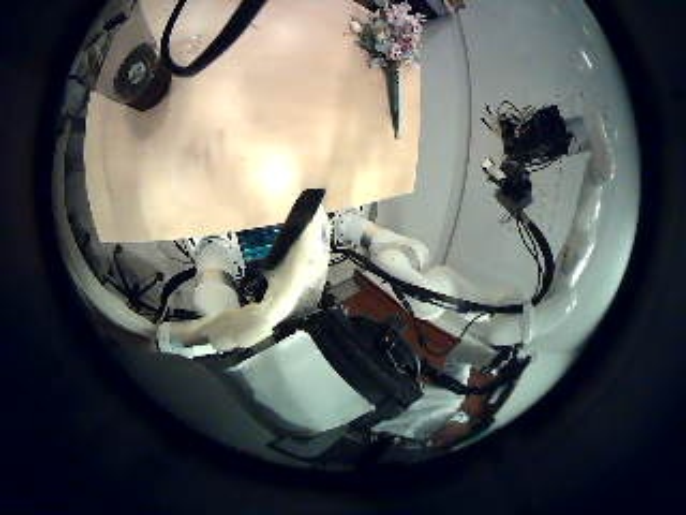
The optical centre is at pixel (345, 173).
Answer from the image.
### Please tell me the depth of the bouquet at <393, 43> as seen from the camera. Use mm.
approximately 437 millimeters

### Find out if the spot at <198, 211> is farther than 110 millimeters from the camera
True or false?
true

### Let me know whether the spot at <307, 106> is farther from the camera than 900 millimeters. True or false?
false

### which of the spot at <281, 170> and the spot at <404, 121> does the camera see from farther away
the spot at <404, 121>

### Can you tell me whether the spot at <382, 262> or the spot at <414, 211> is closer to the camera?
the spot at <382, 262>

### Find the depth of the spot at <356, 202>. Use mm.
approximately 560 millimeters

